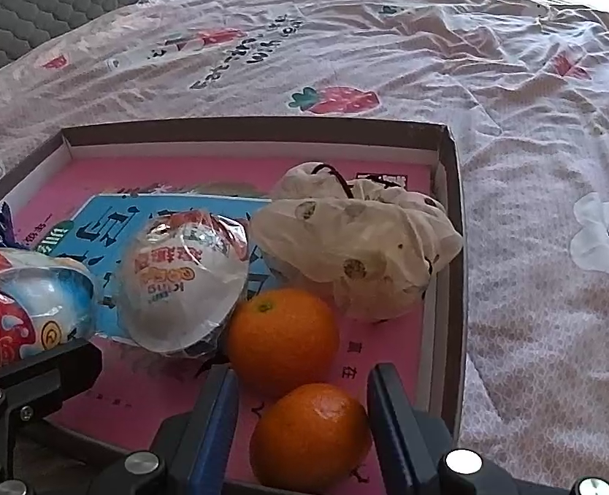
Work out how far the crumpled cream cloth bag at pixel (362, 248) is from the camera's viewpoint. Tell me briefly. It's 14.5 cm away.
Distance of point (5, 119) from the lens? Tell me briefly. That's 41.9 cm.
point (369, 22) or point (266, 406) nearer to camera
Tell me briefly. Point (266, 406) is closest.
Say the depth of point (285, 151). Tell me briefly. I'd say 29.5 cm.
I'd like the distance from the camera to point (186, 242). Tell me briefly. Depth: 15.8 cm.
